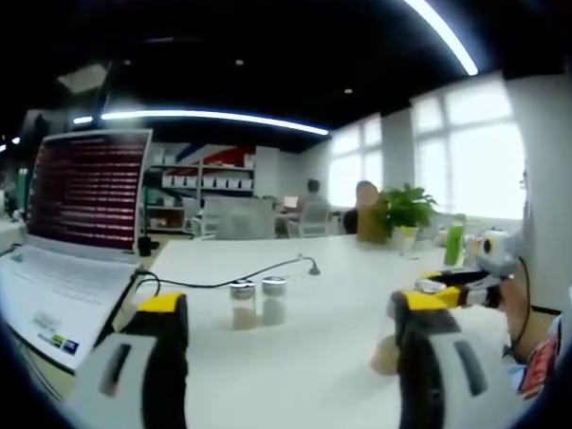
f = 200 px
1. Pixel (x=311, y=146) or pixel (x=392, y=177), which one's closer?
pixel (x=392, y=177)
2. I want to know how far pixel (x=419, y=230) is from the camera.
93 centimetres
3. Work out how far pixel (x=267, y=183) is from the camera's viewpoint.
530 centimetres
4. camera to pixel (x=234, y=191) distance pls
494 centimetres
